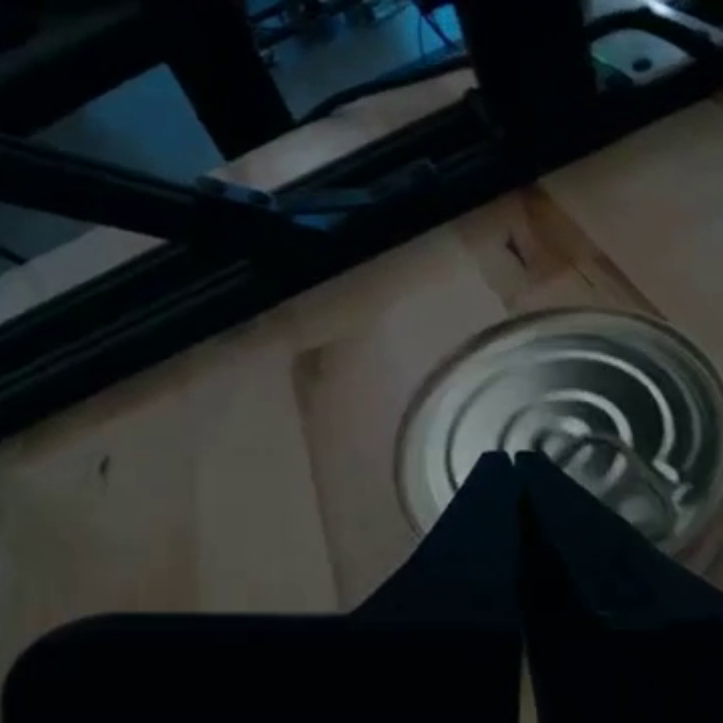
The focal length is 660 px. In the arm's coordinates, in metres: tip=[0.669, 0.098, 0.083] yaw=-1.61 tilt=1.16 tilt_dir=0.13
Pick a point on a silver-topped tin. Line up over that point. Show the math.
Silver-topped tin: pixel (571, 434)
Spot straight below the gripper: (607, 657)
Gap right in the image ≈ 0.007 m (measured parallel to the ground, though from here the point appears left of the landing spot)
Gap up in the image ≈ 0.036 m
Image right, in the arm's axes = (cos(yaw), sin(yaw)) = (cos(-1.61), sin(-1.61)) = (-0.039, -0.999)
Image up, in the arm's axes = (-sin(yaw), cos(yaw)) = (0.999, -0.039)
Move = gap right × image right + gap up × image up = 0.007 × (-0.039, -0.999) + 0.036 × (0.999, -0.039) = (0.036, -0.008) m
Goal = tip + move = (0.669, 0.098) + (0.036, -0.008) = (0.705, 0.090) m
Length of the move = √(0.036² + (-0.008)²) = 0.037 m
Lined up already (within 0.02 m)? 0.037 ≥ 0.02, so no
